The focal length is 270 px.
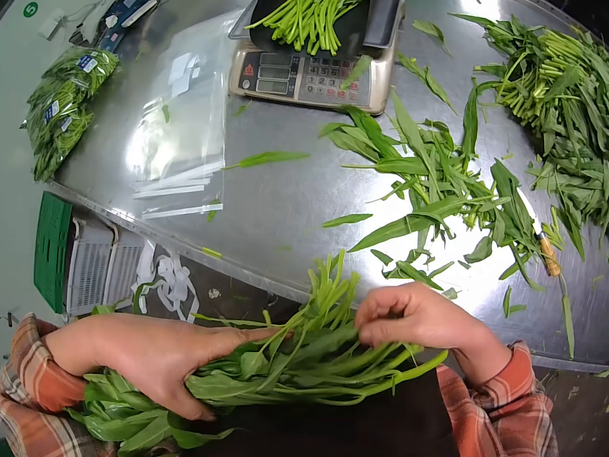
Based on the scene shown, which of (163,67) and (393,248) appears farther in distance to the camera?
(163,67)

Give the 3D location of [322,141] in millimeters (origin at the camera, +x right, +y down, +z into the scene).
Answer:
(35, -166, 492)

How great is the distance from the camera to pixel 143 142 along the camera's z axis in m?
0.595

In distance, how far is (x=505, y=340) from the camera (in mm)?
369

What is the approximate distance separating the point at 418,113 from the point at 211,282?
1210mm

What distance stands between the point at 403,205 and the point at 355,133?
0.161 metres

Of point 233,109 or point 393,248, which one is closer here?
point 393,248

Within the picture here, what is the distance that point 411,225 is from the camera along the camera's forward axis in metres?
0.434

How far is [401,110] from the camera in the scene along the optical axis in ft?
1.530

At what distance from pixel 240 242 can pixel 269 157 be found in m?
0.177

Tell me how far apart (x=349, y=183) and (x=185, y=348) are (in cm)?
38.6

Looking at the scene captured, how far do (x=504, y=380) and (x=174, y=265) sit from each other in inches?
60.77

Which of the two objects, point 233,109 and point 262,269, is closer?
point 262,269

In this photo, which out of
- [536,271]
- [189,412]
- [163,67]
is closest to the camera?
[189,412]

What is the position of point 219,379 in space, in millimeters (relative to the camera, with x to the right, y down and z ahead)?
(-62, 109, 165)

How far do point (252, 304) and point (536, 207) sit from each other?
1.176m

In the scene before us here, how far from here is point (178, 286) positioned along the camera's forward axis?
4.484ft

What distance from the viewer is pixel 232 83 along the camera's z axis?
1.718ft

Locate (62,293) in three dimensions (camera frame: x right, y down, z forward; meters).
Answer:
(-1.255, 0.327, 0.928)

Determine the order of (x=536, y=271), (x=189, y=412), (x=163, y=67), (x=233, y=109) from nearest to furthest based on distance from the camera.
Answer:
(x=189, y=412), (x=536, y=271), (x=233, y=109), (x=163, y=67)

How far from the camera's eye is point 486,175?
41.0cm

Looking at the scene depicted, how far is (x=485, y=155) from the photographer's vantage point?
1.360ft

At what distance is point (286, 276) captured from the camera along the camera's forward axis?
48.2cm
